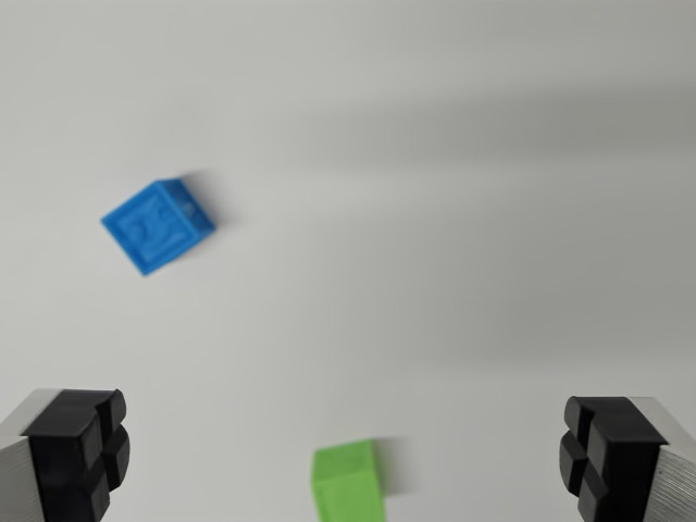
The estimated width of the blue cube located at (159, 224) is 70 millimetres.
The straight-line distance between the green cube located at (349, 484) and the plain white tabletop located at (435, 218) is 231 millimetres.
